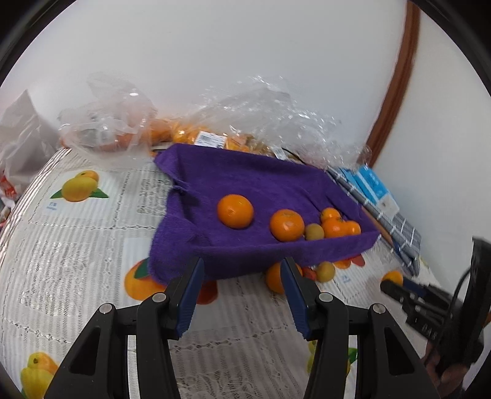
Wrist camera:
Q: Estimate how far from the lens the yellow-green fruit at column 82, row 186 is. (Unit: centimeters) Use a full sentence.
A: The camera is separated from the yellow-green fruit at column 82, row 186 by 18.1 cm.
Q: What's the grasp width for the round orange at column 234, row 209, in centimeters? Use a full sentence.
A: The real-world width of the round orange at column 234, row 209 is close to 4.1 cm.
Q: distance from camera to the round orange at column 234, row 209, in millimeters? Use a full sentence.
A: The camera is separated from the round orange at column 234, row 209 by 202 mm.
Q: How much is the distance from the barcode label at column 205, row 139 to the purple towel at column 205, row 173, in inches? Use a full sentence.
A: Taking depth into account, the barcode label at column 205, row 139 and the purple towel at column 205, row 173 are 4.5 in apart.
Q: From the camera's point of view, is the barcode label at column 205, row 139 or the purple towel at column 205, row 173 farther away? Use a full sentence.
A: From the camera's viewpoint, the farther of the purple towel at column 205, row 173 and the barcode label at column 205, row 139 is the barcode label.
